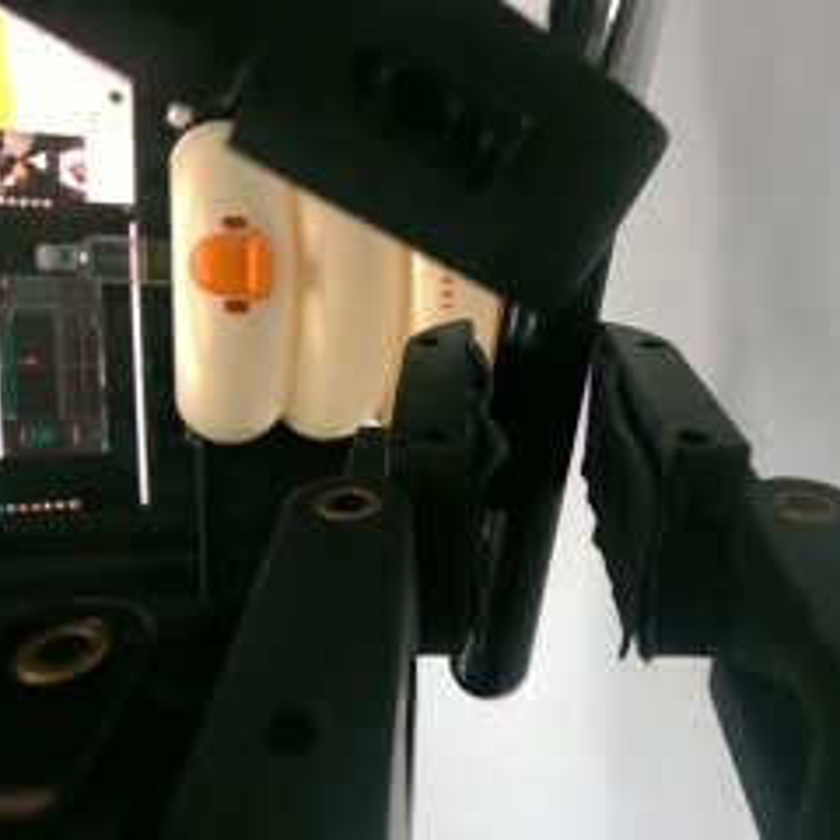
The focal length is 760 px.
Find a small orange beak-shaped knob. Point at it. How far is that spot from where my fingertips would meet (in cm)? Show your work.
Where the fingertips would meet: at (547, 433), depth ≈ 11.2 cm
Small orange beak-shaped knob: at (236, 253), depth ≈ 20.5 cm
Ahead = object depth − fingertip depth = 20.5 − 11.2 = 9.3 cm
Right of the fingertips ≈ -7.6 cm
Down from the fingertips ≈ -4.7 cm
Total distance = √(ahead² + right² + down²) = √(9.3² + (-7.6)² + (-4.7)²) = 12.9 cm
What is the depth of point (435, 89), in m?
0.069
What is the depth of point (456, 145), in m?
0.071
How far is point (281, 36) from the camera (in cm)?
6.3
